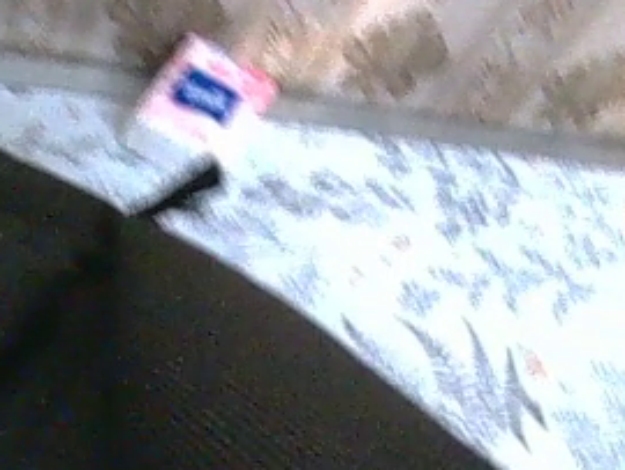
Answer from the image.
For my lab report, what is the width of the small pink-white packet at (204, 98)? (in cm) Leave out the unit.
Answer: 5
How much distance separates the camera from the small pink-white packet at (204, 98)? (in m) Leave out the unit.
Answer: 0.46
